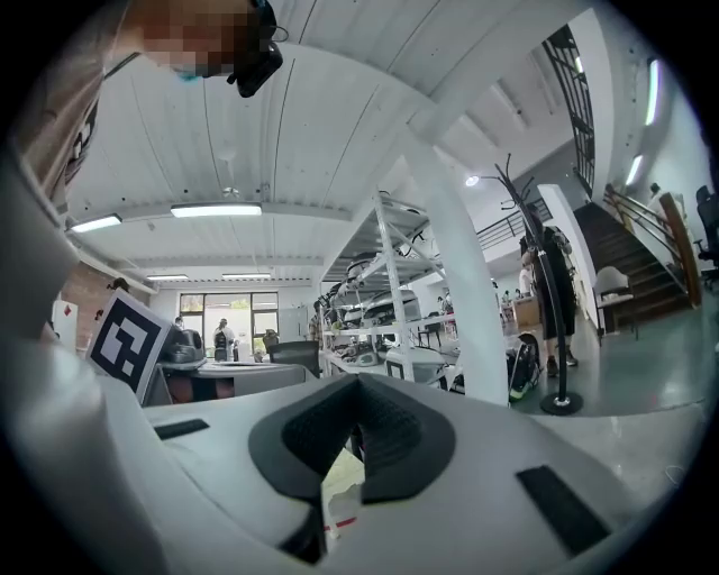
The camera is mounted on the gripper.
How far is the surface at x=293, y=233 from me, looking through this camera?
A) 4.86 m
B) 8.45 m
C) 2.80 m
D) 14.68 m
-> C)
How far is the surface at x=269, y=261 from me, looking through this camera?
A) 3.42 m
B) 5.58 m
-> A)
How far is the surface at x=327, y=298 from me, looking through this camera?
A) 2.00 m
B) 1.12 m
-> A)
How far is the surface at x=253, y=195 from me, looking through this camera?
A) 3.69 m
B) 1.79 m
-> B)
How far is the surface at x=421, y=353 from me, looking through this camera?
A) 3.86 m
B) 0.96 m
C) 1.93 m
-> B)
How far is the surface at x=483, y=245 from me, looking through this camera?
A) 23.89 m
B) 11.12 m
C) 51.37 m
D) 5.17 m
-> D)
